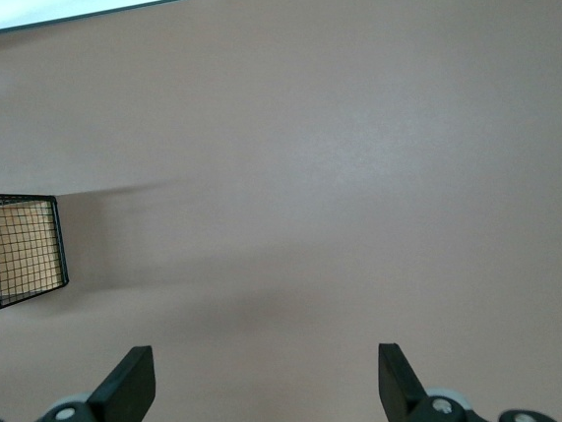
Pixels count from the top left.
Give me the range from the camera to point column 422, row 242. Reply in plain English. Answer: Depth: 24.4 inches.
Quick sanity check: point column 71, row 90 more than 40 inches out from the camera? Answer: No.
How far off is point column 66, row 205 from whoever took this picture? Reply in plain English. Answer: Point column 66, row 205 sits about 26.5 inches away.
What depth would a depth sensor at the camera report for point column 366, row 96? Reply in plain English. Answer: Somewhere near 24.3 inches.
